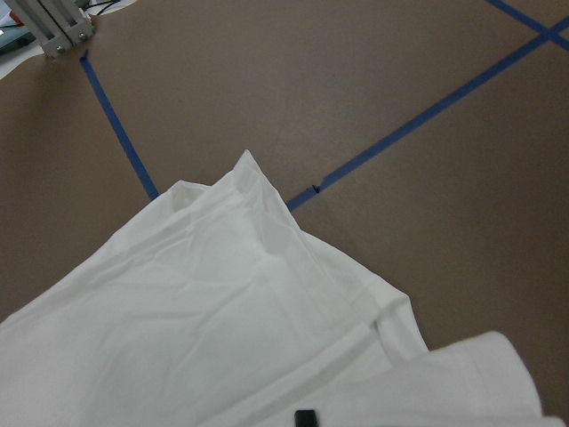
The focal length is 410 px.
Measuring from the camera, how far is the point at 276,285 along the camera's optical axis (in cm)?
31.9

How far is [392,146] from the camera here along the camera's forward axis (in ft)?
1.198

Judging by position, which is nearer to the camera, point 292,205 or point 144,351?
point 144,351

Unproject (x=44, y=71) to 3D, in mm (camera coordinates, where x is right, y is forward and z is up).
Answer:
(-312, 529, 181)

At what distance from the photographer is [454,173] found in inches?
13.38

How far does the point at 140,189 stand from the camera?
40.2 cm

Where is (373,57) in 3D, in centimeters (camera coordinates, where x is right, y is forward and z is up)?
(9.0, 42.0, 15.8)

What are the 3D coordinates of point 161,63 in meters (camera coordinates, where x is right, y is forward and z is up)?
(-0.147, 0.487, 0.176)

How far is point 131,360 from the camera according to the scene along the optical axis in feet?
1.052

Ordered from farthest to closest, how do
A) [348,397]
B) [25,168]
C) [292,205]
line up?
[25,168] > [292,205] > [348,397]

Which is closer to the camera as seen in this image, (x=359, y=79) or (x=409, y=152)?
(x=409, y=152)

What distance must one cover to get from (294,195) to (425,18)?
9.61 inches

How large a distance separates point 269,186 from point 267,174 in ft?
0.048

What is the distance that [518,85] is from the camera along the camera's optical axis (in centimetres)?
36.7

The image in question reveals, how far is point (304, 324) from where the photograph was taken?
0.300 metres

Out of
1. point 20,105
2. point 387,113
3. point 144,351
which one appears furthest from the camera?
point 20,105

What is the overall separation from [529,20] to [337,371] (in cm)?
37.9

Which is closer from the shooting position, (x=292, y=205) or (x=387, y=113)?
(x=292, y=205)

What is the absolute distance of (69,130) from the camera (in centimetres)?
46.7

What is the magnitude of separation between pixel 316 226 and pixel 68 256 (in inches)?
9.13

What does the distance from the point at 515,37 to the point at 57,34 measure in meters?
0.522

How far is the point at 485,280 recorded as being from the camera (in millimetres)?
295

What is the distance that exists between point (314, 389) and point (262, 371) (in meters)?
0.039
